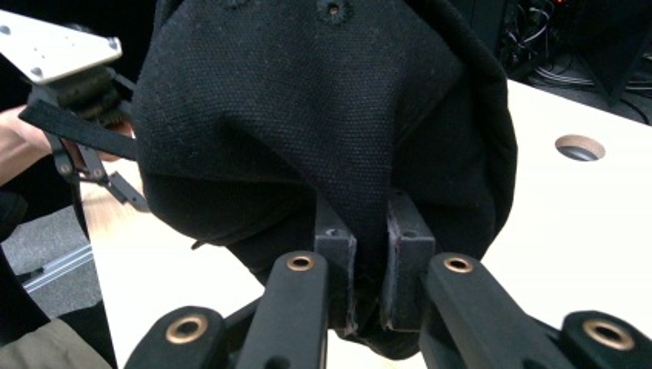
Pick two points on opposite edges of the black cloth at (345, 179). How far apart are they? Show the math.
Physical size ≈ 13.2 cm
Edge pixels: (143, 179), (514, 179)
Size in pixels = 514 − 143 = 371 px
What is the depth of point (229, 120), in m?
0.075
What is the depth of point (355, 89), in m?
0.077
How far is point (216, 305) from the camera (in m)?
0.321
